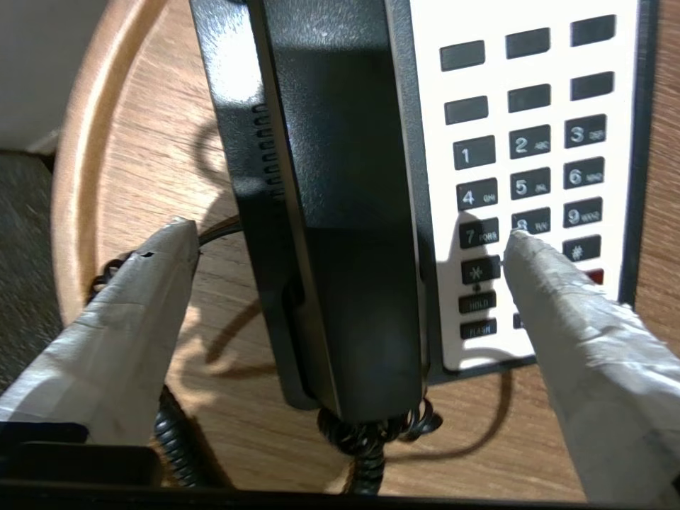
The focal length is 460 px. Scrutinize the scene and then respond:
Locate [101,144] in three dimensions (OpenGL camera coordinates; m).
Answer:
(-0.106, 0.049, -0.200)

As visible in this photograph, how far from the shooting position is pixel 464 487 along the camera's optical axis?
0.263 meters

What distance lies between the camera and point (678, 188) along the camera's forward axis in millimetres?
248

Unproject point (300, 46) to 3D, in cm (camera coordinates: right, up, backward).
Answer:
(-1.1, 5.6, -12.5)

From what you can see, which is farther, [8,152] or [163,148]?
[8,152]

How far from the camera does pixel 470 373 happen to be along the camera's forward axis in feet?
0.673

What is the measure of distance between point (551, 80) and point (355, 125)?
0.079 metres

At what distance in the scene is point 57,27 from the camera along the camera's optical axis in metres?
0.389

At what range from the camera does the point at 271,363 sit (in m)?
0.225

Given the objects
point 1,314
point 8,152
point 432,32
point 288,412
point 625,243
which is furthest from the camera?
point 8,152

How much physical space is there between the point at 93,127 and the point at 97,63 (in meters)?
0.027

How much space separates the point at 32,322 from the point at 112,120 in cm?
33.9

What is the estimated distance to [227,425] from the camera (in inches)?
9.30

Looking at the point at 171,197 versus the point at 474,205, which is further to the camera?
the point at 171,197

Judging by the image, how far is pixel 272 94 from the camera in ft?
0.425

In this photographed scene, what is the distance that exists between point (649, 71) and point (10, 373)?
1.557 ft

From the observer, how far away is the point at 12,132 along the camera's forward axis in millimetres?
525

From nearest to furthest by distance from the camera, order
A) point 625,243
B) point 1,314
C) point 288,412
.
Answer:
point 625,243, point 288,412, point 1,314

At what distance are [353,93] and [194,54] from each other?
102mm

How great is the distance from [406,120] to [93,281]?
5.96 inches

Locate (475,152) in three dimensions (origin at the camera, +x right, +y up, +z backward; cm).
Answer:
(4.8, 3.7, -17.0)

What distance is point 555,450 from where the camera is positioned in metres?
0.267

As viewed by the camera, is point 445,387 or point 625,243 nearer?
point 625,243
